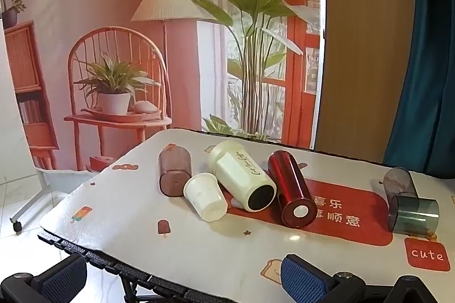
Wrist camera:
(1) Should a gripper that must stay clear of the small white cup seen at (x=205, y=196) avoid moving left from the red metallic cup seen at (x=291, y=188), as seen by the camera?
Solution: yes
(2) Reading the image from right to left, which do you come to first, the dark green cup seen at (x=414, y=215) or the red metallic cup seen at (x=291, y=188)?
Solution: the dark green cup
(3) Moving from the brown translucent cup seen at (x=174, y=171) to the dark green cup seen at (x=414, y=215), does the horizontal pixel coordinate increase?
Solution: yes
